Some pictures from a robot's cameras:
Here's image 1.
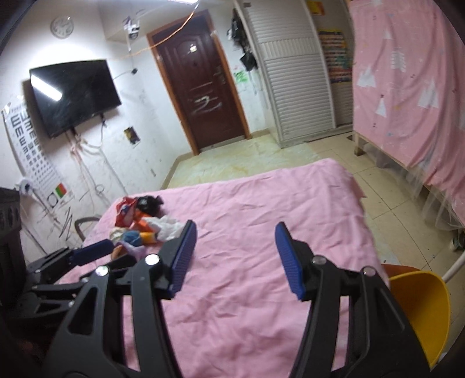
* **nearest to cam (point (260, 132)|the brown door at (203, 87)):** brown door at (203, 87)
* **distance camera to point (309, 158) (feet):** 5.6
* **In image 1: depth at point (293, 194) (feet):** 0.8
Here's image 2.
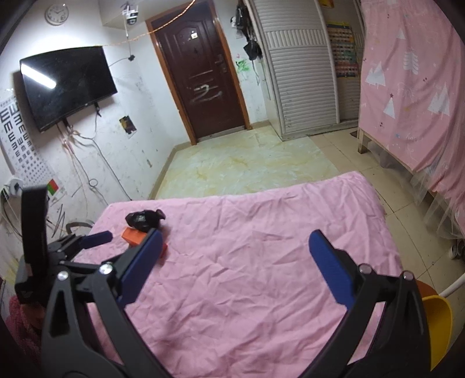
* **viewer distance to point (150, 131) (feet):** 6.4
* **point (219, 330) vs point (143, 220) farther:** point (143, 220)
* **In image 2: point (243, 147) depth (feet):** 6.9
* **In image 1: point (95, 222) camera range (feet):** 3.0
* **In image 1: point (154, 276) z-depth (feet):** 0.2
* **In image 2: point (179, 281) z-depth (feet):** 0.6
